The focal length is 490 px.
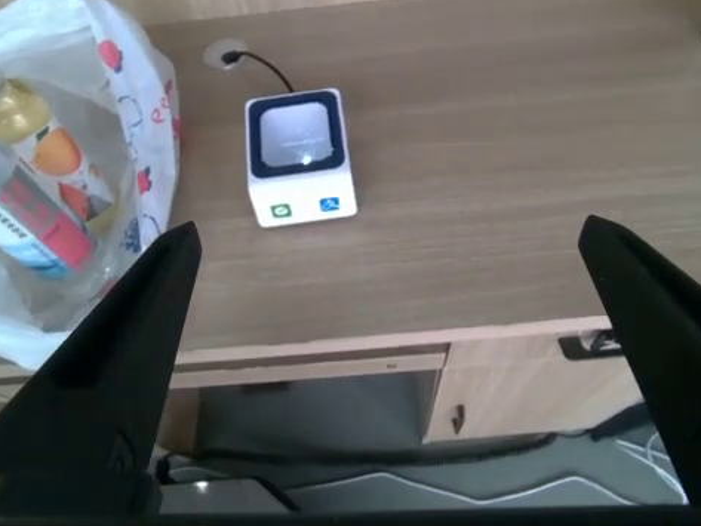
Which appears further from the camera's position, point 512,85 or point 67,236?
point 512,85

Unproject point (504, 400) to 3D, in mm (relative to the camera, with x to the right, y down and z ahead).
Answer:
(243, 217, 761)

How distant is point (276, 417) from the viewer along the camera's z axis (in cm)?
110.2

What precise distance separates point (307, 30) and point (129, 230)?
355 mm

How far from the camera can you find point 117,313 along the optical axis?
87mm

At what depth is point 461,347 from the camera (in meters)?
0.504

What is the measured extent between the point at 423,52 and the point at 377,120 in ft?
0.423

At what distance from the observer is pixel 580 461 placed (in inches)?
41.15

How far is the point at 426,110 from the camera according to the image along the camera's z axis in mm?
549

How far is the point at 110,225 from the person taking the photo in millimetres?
491

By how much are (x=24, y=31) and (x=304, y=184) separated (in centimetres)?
31.9

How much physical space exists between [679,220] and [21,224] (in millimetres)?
567

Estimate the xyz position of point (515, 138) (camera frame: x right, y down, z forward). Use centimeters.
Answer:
(17.7, -13.4, 52.0)

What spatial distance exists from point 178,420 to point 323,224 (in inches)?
29.57

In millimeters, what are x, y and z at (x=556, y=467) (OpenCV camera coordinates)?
(445, 442, 1041)

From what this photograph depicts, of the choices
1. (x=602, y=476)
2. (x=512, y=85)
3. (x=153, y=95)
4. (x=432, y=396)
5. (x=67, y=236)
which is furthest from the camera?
(x=602, y=476)

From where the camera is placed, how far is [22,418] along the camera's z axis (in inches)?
2.69

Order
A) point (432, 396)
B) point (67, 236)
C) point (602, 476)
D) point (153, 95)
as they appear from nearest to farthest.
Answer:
point (67, 236) < point (153, 95) < point (432, 396) < point (602, 476)

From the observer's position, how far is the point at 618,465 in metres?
1.034

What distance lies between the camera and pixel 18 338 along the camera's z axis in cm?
35.8

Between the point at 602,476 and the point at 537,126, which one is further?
the point at 602,476

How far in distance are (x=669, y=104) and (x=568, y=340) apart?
11.34 inches

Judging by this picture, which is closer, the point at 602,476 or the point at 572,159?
the point at 572,159
